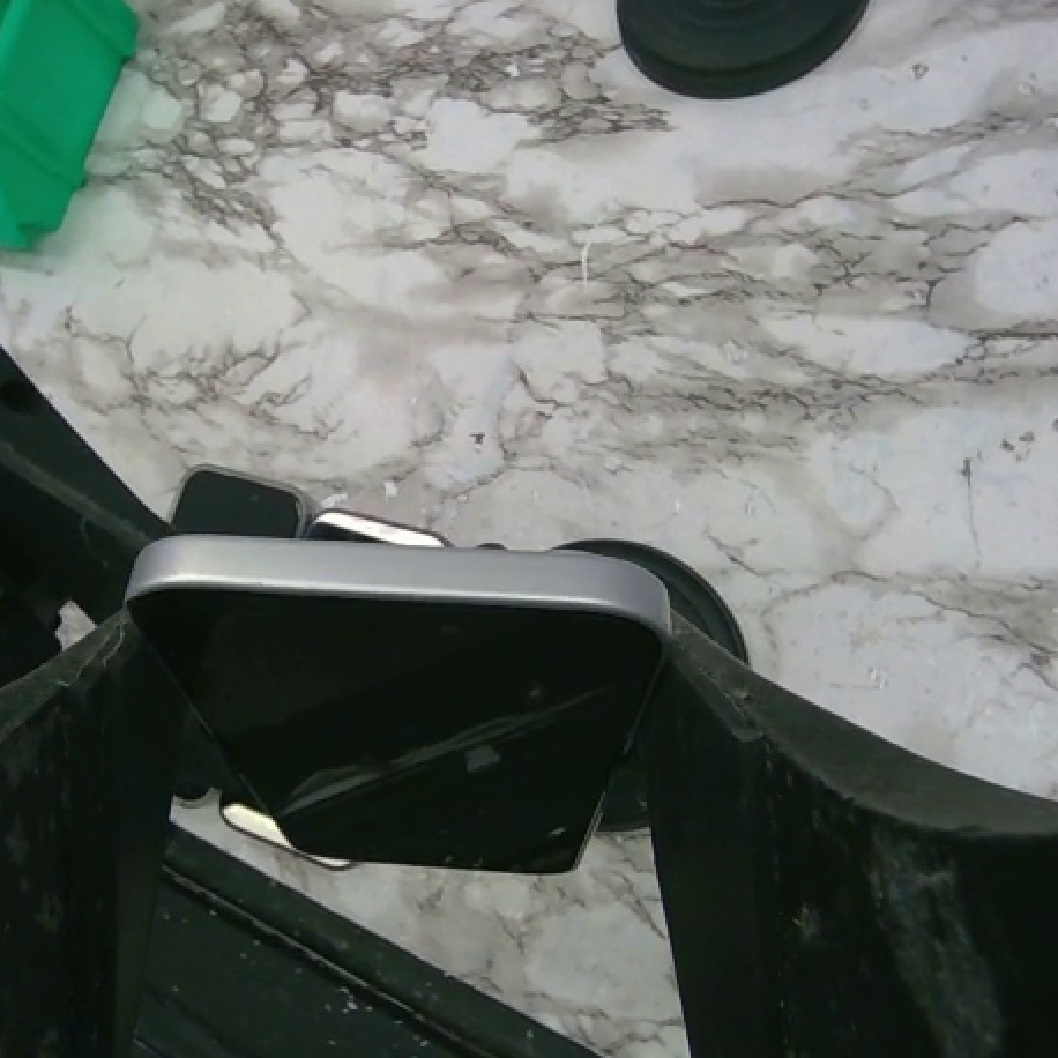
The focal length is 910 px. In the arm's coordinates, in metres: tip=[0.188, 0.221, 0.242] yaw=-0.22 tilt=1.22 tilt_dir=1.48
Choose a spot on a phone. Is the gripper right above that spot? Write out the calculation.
Phone: at (419, 705)
Spot straight below the gripper: (408, 628)
Offset right in the picture ≈ 0.005 m
Offset up in the picture ≈ -0.013 m
Picture right, in the arm's axes = (cos(yaw), sin(yaw)) = (cos(-0.22), sin(-0.22)) = (0.976, -0.218)
Picture up, in the arm's axes = (-sin(yaw), cos(yaw)) = (0.218, 0.976)
Move = offset right × picture right + offset up × picture up = 0.005 × (0.976, -0.218) + (-0.013) × (0.218, 0.976) = (0.002, -0.014) m
Goal = tip + move = (0.188, 0.221) + (0.002, -0.014) = (0.190, 0.207) m
Distance to move = √(0.002² + (-0.014)²) = 0.014 m
Lined up (within 0.02 m)? 0.014 < 0.02, so yes
